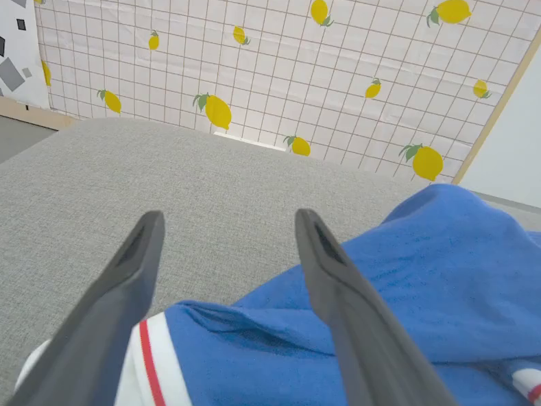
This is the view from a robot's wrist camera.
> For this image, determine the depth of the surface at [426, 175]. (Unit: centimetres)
95.0
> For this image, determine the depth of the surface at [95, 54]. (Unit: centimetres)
87.0
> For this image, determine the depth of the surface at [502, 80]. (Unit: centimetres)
81.8
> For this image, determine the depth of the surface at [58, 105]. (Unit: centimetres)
97.3
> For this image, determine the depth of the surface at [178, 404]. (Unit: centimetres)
15.8
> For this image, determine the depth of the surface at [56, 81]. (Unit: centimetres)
92.9
